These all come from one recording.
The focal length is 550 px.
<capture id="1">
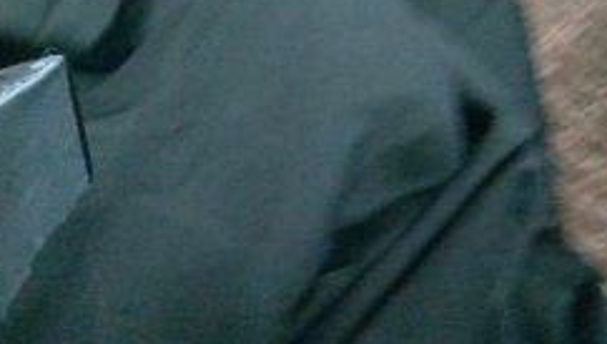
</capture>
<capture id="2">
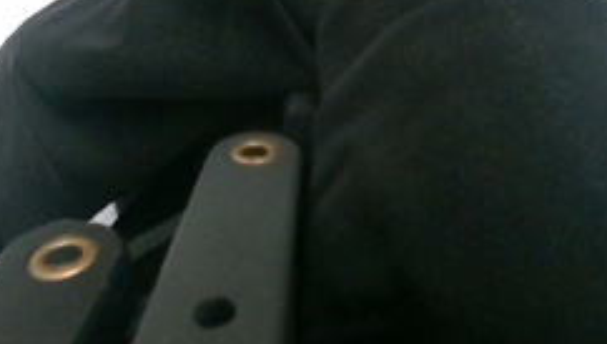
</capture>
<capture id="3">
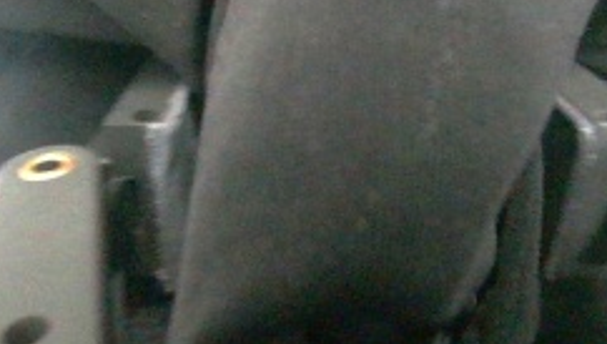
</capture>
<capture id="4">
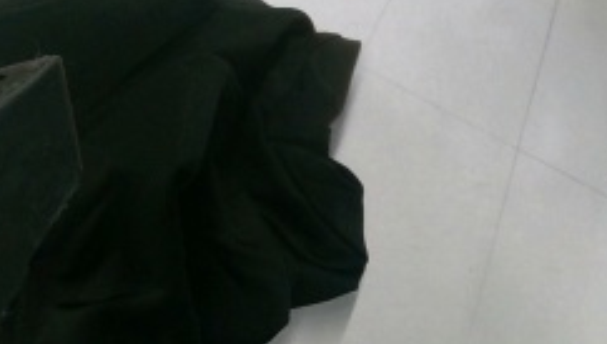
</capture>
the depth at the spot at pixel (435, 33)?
Roughly 29.4 centimetres.
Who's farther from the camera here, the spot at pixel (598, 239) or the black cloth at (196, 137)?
Farther: the spot at pixel (598, 239)
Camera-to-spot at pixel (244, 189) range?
It's roughly 18.9 centimetres from the lens.
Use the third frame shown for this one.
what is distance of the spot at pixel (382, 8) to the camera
Somewhere near 5.6 centimetres.
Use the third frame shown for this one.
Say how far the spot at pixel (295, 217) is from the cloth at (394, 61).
Estimated: 2.0 centimetres.
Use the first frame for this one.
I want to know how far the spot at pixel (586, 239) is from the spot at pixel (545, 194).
2.1 centimetres or so.
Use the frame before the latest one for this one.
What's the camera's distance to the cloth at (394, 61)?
Approximately 5.6 centimetres.
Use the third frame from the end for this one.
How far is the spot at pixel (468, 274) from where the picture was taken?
Looks like 6.2 centimetres.
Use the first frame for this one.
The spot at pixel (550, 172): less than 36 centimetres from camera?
yes
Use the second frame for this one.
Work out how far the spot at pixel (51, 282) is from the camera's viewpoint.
6.5 centimetres or so.
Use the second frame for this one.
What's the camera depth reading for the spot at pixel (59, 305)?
About 6.2 centimetres from the camera.
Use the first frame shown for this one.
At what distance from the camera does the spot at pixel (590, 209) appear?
17.3 centimetres, roughly.
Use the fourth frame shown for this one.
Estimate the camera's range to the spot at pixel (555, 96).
Approximately 29.5 centimetres.
